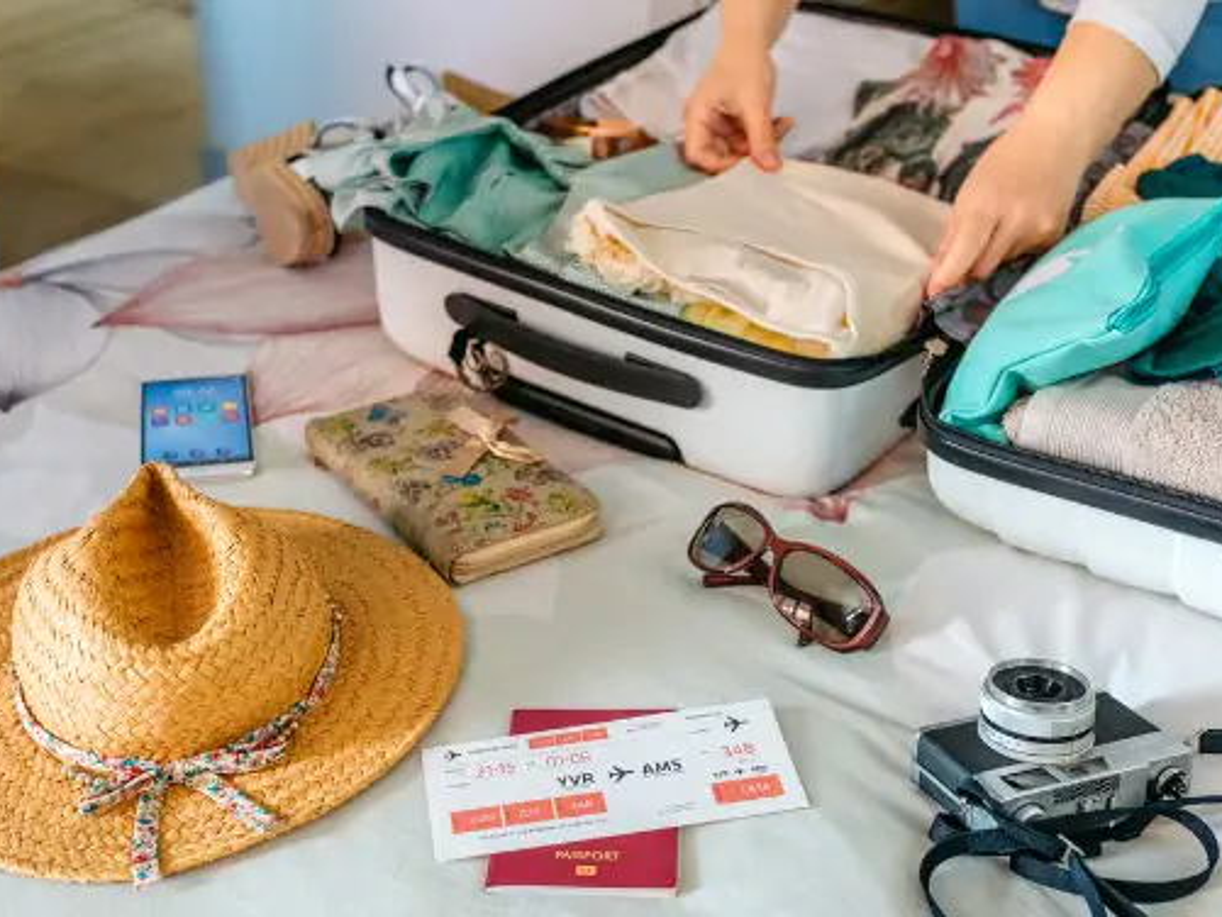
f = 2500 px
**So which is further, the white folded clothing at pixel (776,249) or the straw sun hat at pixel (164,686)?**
The white folded clothing lies farther out.

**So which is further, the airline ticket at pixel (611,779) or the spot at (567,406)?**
The spot at (567,406) lies farther out.

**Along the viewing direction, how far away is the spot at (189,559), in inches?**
The camera is 51.6 in from the spot at (189,559).

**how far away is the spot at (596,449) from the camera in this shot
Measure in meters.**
Approximately 1.557 m.

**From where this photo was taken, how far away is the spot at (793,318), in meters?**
1.463 m.

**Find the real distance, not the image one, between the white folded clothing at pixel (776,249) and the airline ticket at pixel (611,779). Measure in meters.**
About 0.390 m.

